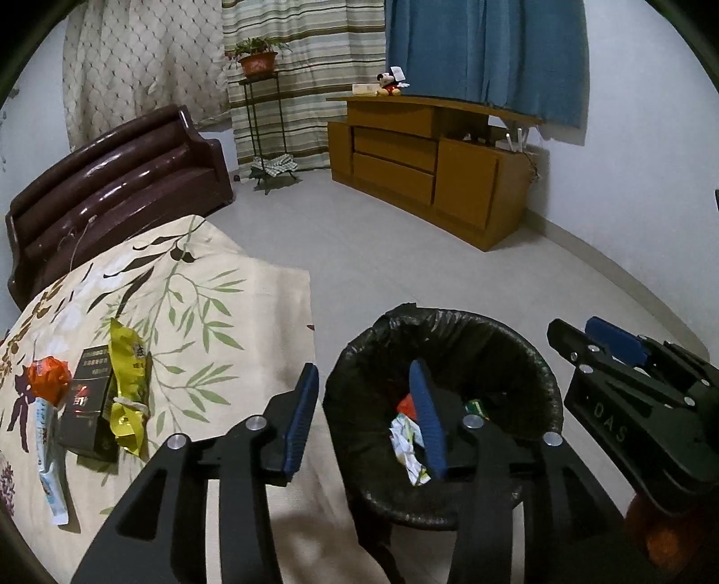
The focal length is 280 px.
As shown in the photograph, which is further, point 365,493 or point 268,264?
point 268,264

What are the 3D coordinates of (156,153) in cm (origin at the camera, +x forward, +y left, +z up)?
(152.4, 168.8, 121.4)

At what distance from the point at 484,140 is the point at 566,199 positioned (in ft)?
1.962

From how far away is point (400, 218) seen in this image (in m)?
1.510

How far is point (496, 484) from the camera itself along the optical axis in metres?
0.050

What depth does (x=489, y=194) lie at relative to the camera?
1051 millimetres

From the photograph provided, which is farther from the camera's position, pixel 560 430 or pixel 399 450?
pixel 399 450

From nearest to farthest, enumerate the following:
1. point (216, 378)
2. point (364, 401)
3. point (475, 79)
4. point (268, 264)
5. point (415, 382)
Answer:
point (415, 382) → point (216, 378) → point (268, 264) → point (364, 401) → point (475, 79)

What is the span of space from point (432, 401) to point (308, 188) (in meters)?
2.086

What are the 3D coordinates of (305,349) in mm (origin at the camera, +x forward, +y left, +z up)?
(198, 43, -35)

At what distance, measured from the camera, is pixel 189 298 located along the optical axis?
19.8cm

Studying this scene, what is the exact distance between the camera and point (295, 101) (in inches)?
69.02

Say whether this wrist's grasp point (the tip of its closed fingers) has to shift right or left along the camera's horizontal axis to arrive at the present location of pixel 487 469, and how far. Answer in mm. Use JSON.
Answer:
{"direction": "right", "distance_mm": 32}

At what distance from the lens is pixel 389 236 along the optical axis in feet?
4.481

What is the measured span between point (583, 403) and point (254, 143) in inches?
96.99

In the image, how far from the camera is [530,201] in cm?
136.7

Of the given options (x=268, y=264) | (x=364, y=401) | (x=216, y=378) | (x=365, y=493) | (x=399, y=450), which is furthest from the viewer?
(x=364, y=401)

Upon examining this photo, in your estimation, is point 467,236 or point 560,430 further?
point 467,236

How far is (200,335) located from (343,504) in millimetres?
143

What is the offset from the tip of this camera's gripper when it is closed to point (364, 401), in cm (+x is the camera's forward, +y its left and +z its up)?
(16.8, -0.1, -7.7)

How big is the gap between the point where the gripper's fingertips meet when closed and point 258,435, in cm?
6.9

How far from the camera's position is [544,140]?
1085 mm

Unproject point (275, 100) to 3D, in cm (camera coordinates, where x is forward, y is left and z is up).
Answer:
(165.1, 68.6, 157.7)

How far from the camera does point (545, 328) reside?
895 mm

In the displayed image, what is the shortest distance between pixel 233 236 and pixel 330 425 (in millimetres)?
1526

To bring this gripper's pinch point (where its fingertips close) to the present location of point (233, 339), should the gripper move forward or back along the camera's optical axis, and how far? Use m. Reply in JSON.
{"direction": "forward", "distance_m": 0.036}

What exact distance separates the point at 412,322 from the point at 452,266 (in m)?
0.946
